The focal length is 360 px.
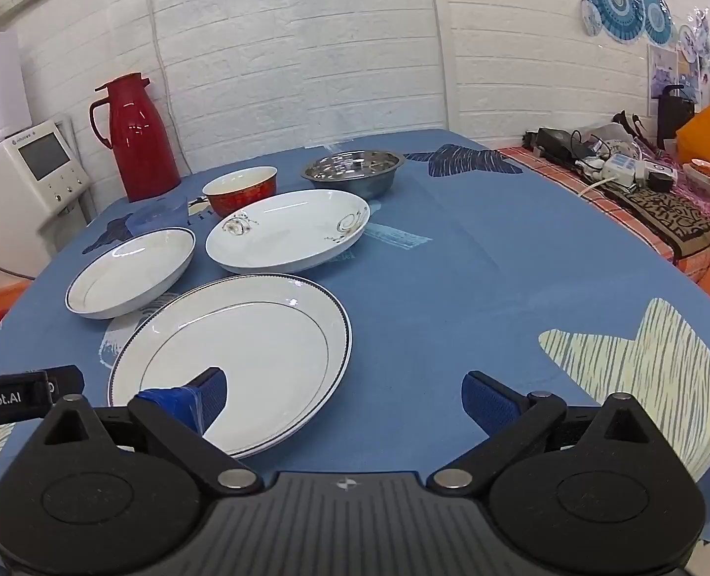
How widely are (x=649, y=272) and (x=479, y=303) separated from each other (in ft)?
0.641

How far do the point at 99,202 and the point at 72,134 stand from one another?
0.691 ft

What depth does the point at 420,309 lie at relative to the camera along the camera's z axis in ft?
0.957

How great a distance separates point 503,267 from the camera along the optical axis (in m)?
0.321

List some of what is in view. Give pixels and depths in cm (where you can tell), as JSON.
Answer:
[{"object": "blue-rimmed deep plate", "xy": [131, 271], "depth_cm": 40.2}, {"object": "flower-patterned plate", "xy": [289, 229], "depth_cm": 43.2}, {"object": "red bowl", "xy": [240, 190]}, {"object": "steel bowl", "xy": [354, 170]}, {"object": "large flat plate", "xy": [240, 350], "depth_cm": 26.6}, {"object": "red thermos jug", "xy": [134, 138], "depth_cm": 65.4}]

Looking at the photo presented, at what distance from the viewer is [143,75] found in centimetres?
66.6

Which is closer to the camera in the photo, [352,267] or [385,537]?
[385,537]

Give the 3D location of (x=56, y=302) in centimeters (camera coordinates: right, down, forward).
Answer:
(-41.3, 2.2, 38.8)

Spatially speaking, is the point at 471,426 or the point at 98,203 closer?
the point at 471,426

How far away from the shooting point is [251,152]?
831mm

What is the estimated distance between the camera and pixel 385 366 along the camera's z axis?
248 mm

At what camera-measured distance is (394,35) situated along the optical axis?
72.3 centimetres

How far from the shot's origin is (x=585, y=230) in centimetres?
35.7

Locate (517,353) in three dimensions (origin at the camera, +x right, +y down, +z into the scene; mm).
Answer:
(113, 46, 237)

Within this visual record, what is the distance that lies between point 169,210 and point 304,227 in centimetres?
34.0

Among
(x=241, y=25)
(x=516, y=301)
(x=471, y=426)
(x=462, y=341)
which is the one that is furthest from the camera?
(x=241, y=25)

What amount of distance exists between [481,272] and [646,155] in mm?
844

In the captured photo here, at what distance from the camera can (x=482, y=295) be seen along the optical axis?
11.55 inches
